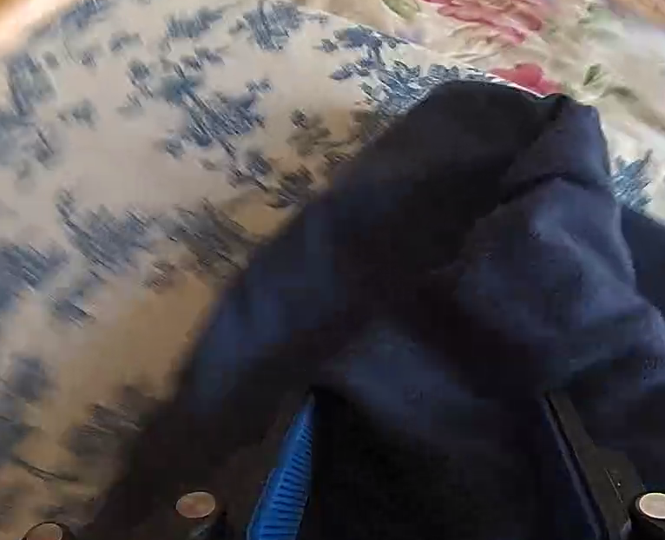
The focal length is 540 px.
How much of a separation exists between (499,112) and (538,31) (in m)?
0.713

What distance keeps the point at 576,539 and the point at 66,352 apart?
0.147 m

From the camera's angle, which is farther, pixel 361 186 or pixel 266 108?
pixel 266 108

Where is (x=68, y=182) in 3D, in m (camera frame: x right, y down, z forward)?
(-0.106, -0.033, 0.193)

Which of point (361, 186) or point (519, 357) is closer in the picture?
point (519, 357)

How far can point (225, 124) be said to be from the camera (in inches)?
8.43

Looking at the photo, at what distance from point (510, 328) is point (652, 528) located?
0.072 meters

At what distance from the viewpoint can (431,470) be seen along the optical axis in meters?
0.114

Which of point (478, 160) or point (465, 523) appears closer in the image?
point (465, 523)

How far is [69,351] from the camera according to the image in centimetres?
15.3

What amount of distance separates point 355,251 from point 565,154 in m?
0.081

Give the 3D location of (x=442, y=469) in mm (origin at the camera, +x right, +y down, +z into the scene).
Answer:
(24, 45, 114)

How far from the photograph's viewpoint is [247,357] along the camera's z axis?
0.497 feet

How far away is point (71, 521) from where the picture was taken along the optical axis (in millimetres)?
123

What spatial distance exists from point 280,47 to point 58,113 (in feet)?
0.369

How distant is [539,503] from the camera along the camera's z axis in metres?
0.106

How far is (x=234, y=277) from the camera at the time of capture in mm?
169

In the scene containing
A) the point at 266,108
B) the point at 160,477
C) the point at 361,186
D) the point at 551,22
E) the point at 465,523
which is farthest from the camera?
the point at 551,22

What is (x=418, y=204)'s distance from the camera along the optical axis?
18.1cm

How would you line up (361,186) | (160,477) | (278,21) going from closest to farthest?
(160,477), (361,186), (278,21)

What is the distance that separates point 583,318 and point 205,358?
105 mm

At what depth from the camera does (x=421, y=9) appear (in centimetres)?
78.7

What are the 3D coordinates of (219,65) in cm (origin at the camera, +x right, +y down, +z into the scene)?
(-5.6, -9.6, 23.9)
